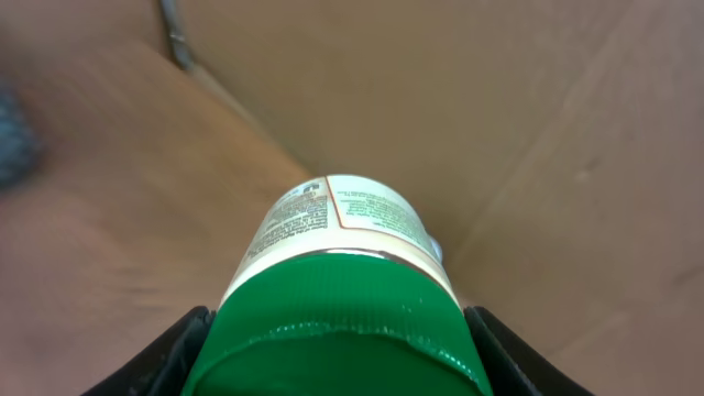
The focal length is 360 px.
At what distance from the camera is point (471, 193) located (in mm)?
355

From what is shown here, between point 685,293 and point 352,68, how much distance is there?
34.7 centimetres

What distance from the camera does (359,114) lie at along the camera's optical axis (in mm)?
419

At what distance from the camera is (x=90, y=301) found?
37.6 cm

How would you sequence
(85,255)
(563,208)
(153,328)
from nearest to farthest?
(563,208) → (153,328) → (85,255)

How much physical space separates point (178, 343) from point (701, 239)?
1.034 feet

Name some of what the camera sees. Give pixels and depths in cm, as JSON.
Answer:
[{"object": "white-labelled bottle", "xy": [347, 224], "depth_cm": 9.1}]

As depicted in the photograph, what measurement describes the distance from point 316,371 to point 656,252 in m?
0.304

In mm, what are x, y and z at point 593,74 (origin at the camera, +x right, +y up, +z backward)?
(159, 79, -230)

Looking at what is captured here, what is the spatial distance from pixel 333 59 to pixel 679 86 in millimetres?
301

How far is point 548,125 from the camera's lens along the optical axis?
26.7 cm

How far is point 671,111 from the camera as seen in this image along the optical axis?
0.697 feet

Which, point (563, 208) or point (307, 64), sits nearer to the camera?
point (563, 208)

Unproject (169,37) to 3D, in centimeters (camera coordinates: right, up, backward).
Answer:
(-37.6, 33.3, -74.5)

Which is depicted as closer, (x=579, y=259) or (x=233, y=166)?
(x=579, y=259)

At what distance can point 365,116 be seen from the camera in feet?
1.351

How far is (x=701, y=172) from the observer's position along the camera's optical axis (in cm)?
21.8

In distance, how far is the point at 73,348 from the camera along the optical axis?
1.134 ft
